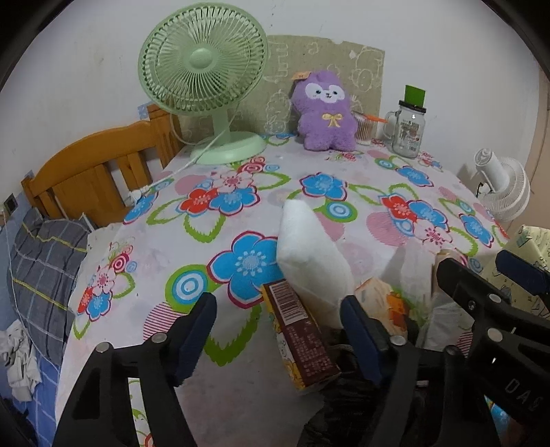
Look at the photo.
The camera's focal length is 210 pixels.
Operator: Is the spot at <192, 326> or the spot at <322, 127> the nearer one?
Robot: the spot at <192, 326>
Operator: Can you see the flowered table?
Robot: yes
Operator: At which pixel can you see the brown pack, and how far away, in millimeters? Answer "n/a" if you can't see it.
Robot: <296, 330>, 112 mm
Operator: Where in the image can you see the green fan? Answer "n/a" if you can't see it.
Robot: <202, 78>
